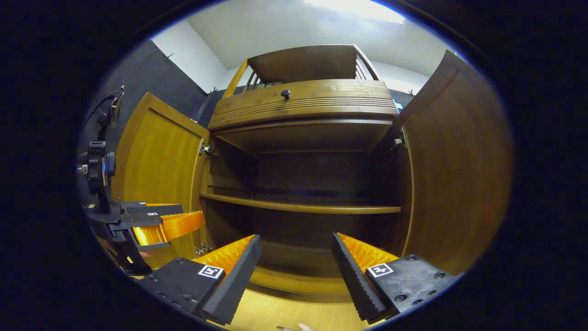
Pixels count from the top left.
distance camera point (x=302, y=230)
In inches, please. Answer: About 23.2 inches.
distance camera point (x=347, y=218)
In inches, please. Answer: About 22.0 inches.
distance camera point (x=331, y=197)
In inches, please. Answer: About 23.0 inches.
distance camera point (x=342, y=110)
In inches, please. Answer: About 12.2 inches.
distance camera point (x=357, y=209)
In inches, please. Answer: About 10.3 inches.
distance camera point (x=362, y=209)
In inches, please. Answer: About 10.1 inches.
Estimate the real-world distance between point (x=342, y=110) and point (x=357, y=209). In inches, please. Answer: It comes to 9.9 inches.
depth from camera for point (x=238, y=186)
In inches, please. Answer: The camera is 22.7 inches from point (x=238, y=186).
